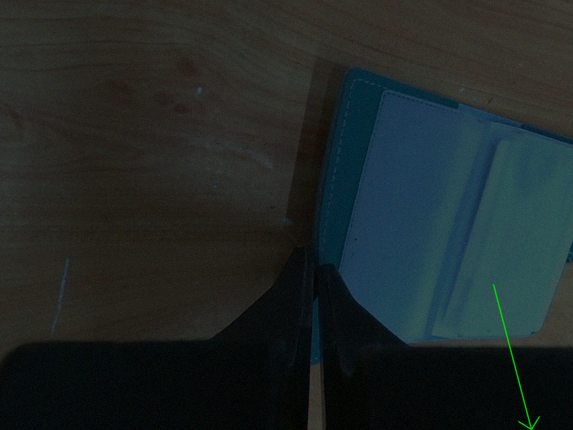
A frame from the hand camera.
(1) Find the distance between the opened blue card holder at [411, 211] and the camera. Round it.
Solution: 16 cm
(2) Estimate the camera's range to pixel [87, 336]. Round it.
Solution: 13 cm
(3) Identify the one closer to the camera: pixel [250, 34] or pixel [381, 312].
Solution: pixel [250, 34]
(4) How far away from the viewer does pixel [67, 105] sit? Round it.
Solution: 12 cm
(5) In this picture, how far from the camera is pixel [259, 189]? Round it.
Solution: 15 cm
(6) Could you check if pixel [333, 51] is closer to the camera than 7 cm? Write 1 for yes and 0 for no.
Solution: 0
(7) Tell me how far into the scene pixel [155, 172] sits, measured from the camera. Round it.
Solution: 13 cm
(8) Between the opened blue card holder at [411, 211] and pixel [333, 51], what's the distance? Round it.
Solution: 6 cm
